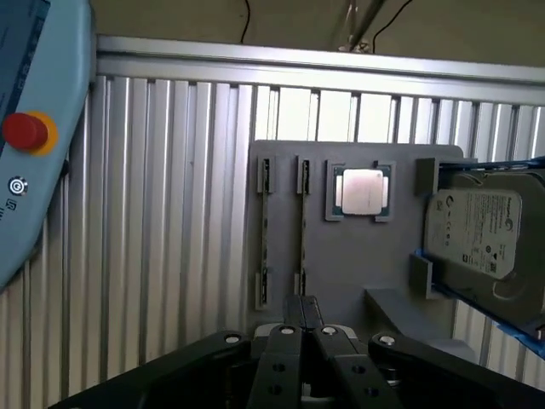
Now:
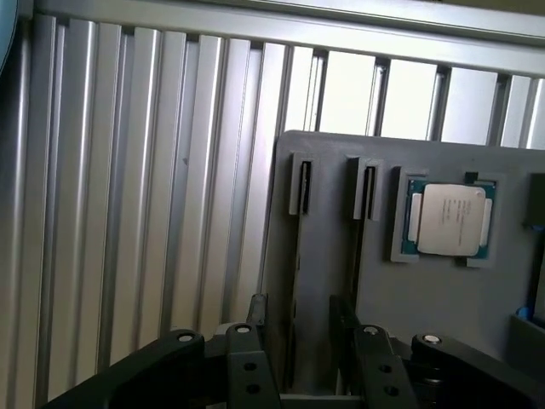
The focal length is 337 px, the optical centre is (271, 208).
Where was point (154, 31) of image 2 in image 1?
[168, 81]
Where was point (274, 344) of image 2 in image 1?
[255, 280]
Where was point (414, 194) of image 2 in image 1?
[337, 176]
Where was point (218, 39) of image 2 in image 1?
[209, 84]
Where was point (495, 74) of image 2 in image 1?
[389, 96]
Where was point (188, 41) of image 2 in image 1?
[189, 86]
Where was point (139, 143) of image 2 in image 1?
[161, 153]
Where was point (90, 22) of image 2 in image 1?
[127, 78]
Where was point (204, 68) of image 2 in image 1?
[201, 103]
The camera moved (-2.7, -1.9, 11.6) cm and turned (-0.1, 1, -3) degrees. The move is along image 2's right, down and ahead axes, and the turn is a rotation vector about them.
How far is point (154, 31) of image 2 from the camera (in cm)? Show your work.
Same point in image 1: (168, 81)
Lens distortion: small
Corrected for the turn = (168, 81) rotated by (0.1, -1, 3) degrees = (168, 74)
Disparity in y = 74 - 31 = 43 px
Pixels from centre = 74 - 208 = -134 px
Depth = (focal length * move down - pixels from centre * move ahead) / disparity = (337 * (-1.9) - (-134) * 11.6) / 43 = (-640.3 - (-1554.4)) / 43 = 914.1 / 43 = 21.3 cm
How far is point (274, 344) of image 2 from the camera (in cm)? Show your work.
Same point in image 1: (255, 280)
Lens distortion: small
Corrected for the turn = (255, 280) rotated by (0.1, -1, 3) degrees = (245, 278)
Disparity in y = 278 - 344 = -66 px
Pixels from centre = 278 - 208 = 70 px
Depth = (focal length * move down - pixels from centre * move ahead) / disparity = (337 * (-1.9) - 70 * 11.6) / (-66) = (-640.3 - 812) / (-66) = -1452.3 / (-66) = 22.0 cm
